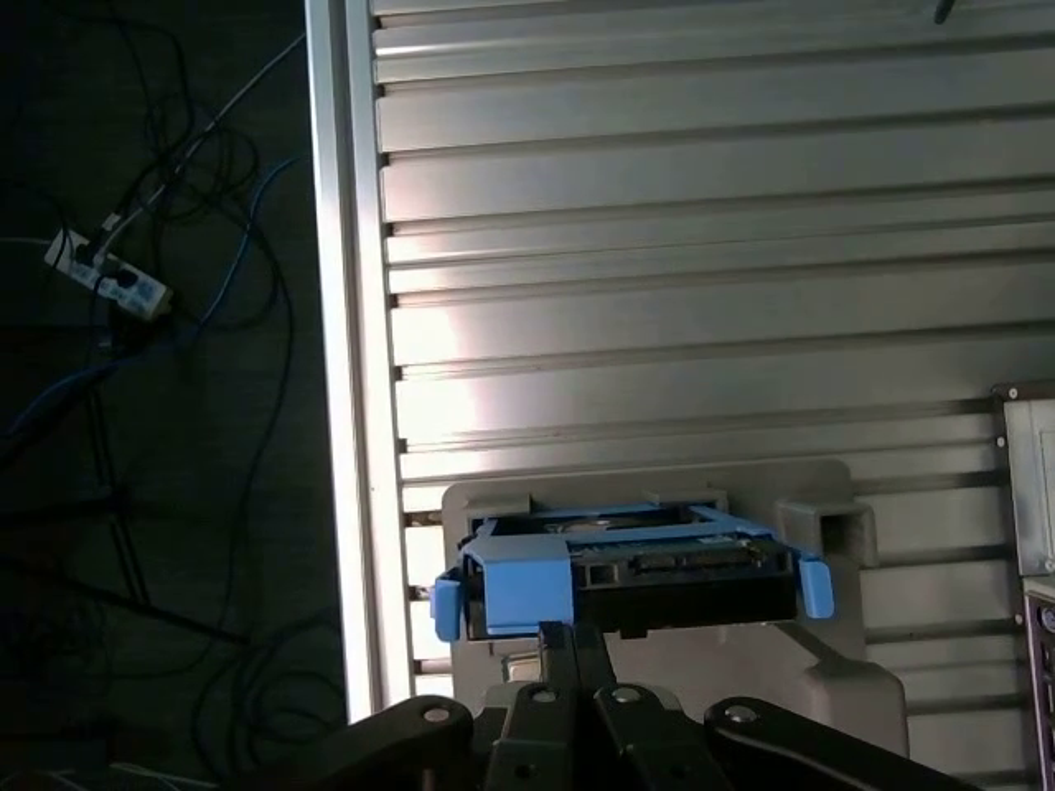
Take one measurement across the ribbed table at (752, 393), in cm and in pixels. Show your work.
Physical size ≈ 36.0 cm
Edge pixels: (328, 393), (988, 393)
Apparent size = 988 - 328 = 660 px
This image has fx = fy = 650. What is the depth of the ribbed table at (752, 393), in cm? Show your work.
Depth = focal length * physical size / apparent size = 650 * 36.0 / 660 = 35.5 cm
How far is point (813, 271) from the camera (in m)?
0.356
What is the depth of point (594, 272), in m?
0.358
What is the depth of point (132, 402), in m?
1.189
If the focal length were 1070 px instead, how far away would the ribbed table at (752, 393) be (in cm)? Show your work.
Depth = focal length * physical size / apparent size = 1070 * 36.0 / 660 = 58.4 cm
